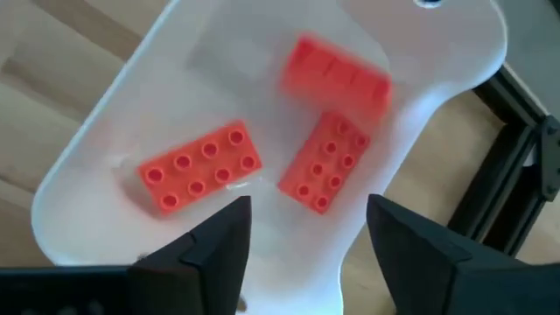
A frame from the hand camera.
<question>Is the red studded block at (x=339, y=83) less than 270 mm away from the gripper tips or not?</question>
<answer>yes</answer>
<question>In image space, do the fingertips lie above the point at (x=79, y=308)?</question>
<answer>yes</answer>
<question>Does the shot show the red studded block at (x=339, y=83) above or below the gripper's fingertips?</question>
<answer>above</answer>
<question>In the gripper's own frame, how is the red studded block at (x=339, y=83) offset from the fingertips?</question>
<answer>right 28 mm, then up 35 mm, then forward 111 mm</answer>
